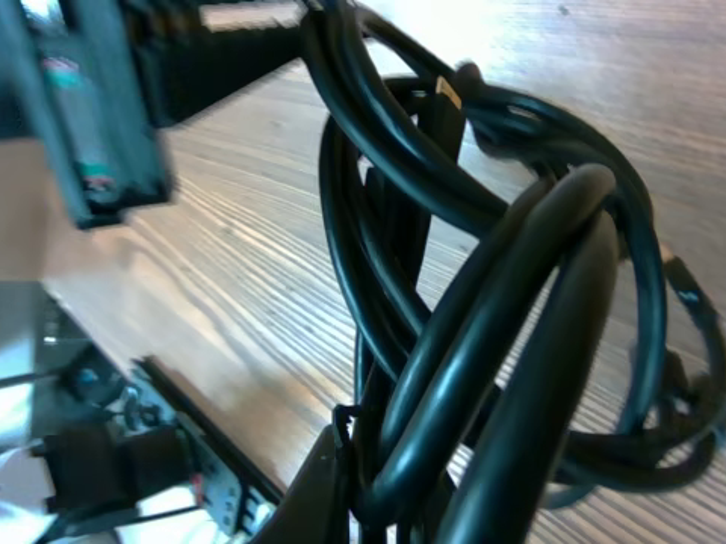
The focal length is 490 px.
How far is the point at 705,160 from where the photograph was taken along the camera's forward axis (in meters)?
0.216

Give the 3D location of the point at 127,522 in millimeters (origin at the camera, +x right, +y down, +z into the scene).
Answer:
(-203, 217, 428)

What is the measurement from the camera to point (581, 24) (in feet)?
0.809

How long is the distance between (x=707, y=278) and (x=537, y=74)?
135 millimetres

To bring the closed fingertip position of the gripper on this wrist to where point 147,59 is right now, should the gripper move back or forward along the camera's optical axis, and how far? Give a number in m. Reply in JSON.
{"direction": "forward", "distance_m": 0.024}

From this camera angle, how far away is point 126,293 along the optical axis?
634 mm

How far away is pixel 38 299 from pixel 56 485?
216.0 centimetres

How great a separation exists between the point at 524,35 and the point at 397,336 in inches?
9.07

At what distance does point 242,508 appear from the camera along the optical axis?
449 mm

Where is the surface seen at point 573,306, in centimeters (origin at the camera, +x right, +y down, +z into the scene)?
(2.8, 0.5, 6.4)

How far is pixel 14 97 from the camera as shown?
12.3cm

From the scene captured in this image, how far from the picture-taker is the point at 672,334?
0.756ft

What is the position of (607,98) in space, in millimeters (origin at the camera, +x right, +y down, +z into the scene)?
(123, -87, 242)

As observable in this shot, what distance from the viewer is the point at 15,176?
782 mm

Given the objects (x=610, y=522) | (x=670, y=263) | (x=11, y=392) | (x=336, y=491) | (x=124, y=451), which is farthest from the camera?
(x=11, y=392)

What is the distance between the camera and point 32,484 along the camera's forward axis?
38.3 cm

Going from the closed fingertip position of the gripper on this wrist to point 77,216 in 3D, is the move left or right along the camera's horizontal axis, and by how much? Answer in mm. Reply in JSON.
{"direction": "left", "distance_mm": 79}

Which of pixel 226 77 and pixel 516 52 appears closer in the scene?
pixel 226 77

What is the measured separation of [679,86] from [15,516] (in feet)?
1.635

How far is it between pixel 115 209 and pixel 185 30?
0.164ft

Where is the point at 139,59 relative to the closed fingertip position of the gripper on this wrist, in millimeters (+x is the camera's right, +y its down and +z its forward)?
(-57, -86, 24)

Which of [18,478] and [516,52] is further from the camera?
[18,478]

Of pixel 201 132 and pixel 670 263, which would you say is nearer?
pixel 670 263

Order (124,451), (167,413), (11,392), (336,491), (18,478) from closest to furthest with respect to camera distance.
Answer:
(336,491)
(18,478)
(124,451)
(167,413)
(11,392)

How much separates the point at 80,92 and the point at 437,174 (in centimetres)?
8.8

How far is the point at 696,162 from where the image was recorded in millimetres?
219

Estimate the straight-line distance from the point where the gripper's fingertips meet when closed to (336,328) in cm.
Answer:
29.0
